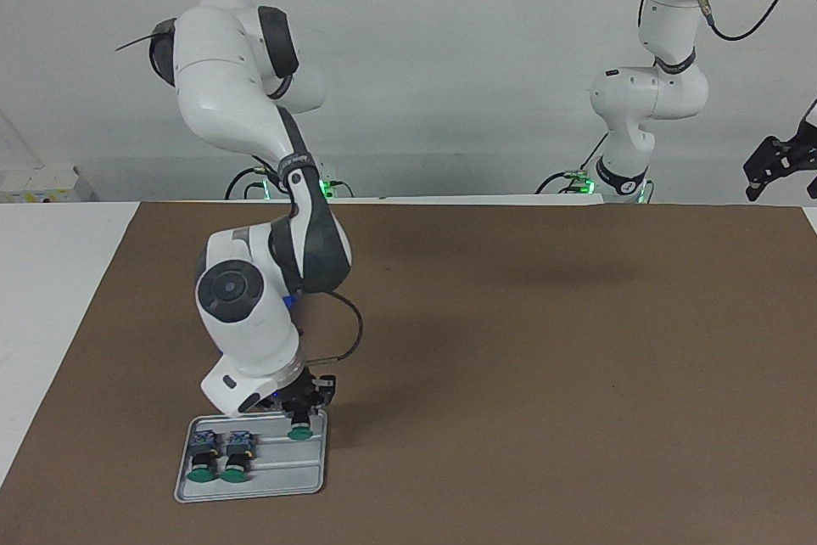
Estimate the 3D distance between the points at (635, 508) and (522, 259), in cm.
54.6
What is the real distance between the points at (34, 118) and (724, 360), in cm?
212.3
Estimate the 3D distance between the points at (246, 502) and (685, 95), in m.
1.152
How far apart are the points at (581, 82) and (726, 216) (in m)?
0.706
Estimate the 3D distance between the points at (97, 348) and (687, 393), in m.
1.113
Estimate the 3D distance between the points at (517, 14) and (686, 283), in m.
0.936
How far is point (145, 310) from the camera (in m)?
1.050
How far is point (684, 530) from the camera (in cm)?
82.3
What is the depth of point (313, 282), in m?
0.640
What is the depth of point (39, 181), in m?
1.845
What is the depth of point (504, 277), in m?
1.116
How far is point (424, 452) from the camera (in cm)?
89.3
